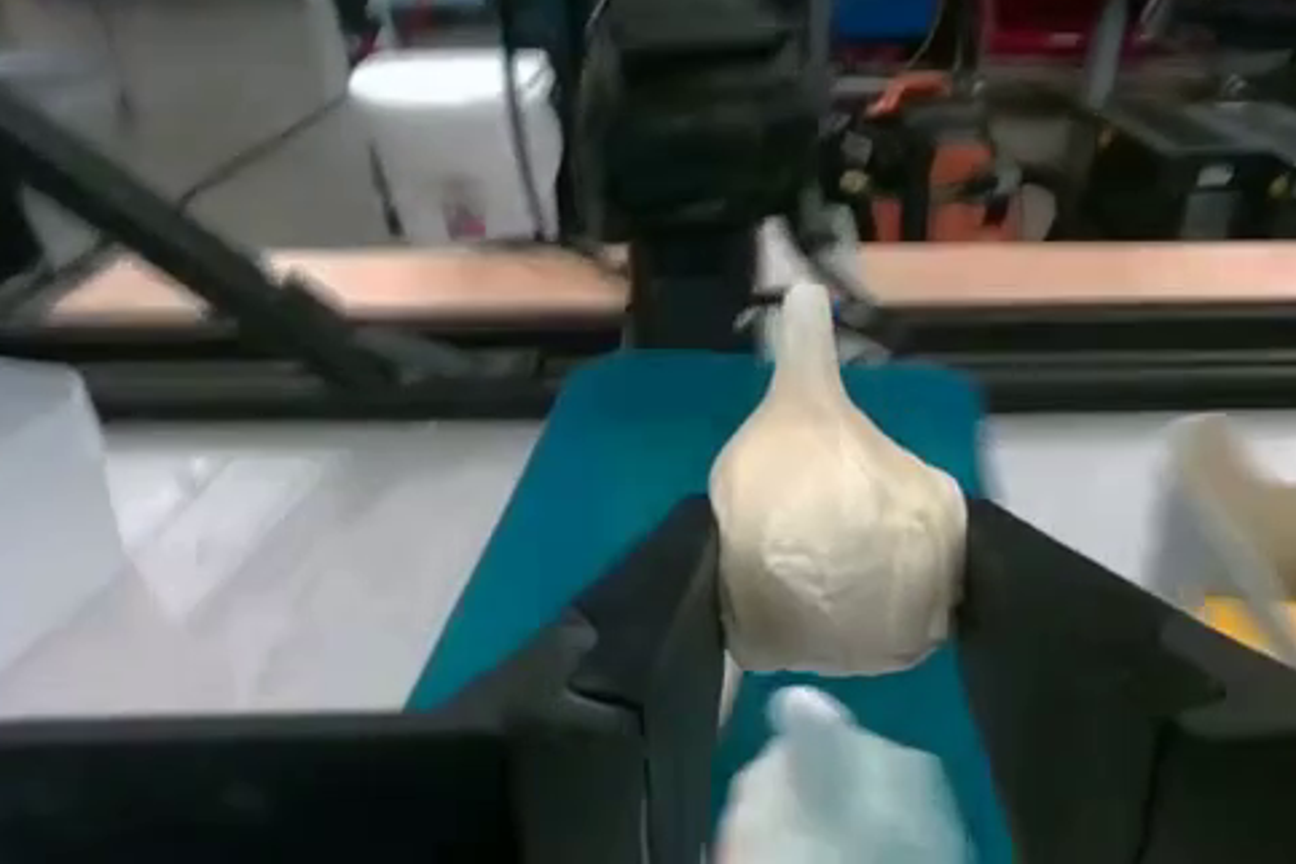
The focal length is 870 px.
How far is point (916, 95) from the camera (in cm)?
200.5
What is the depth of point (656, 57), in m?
0.295
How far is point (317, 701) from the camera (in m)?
0.249
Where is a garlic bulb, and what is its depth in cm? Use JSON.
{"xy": [841, 513], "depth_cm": 9.3}
